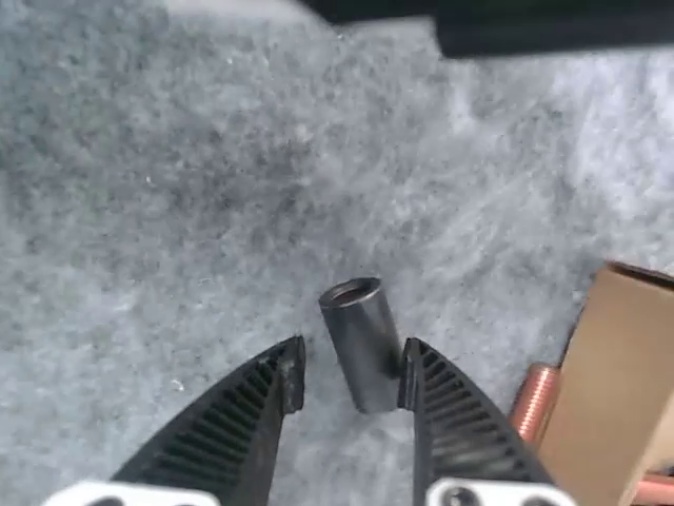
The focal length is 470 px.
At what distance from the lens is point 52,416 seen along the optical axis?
124 millimetres

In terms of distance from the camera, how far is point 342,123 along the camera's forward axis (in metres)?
0.129

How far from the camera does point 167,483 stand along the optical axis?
0.253ft

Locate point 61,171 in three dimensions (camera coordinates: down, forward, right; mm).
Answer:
(-20, 113, -68)

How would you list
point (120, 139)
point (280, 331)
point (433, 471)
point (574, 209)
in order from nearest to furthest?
point (433, 471), point (120, 139), point (280, 331), point (574, 209)

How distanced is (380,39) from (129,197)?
77mm

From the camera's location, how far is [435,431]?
0.286 ft

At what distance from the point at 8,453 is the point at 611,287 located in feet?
0.577

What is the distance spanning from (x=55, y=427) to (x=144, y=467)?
6.4 centimetres

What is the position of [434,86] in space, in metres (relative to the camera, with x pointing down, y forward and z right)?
(-0.047, 0.135, 0.024)

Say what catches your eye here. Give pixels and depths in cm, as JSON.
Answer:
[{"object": "black sleeve", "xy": [363, 369], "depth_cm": 12.3}]

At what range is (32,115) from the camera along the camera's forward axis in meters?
0.109

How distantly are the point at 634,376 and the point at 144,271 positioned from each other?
0.138 meters

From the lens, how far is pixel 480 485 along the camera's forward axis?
0.076 meters

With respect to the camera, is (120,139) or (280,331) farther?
(280,331)

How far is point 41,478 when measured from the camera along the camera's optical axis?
0.126 m

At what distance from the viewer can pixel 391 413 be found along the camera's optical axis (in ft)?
0.501

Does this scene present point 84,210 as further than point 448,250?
No
